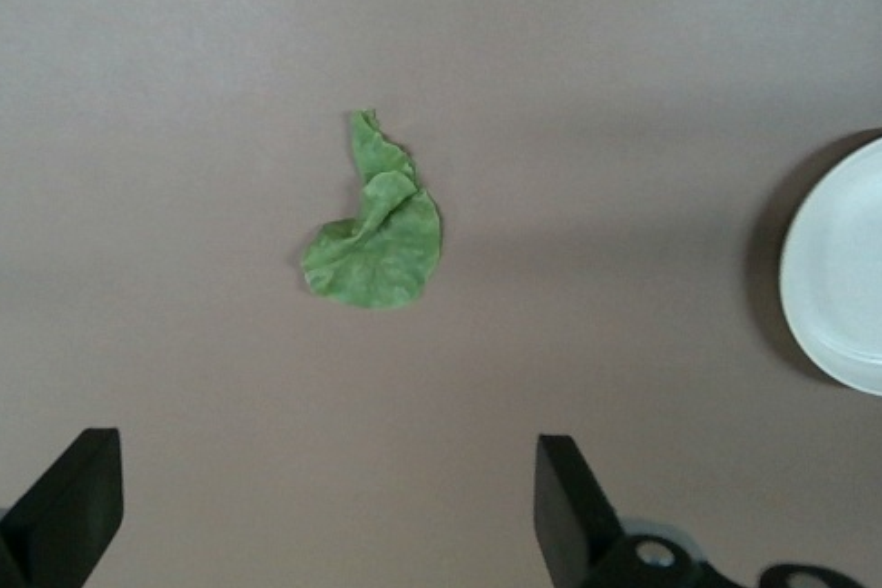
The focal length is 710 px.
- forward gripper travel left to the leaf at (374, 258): 36.0 cm
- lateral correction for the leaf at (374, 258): right
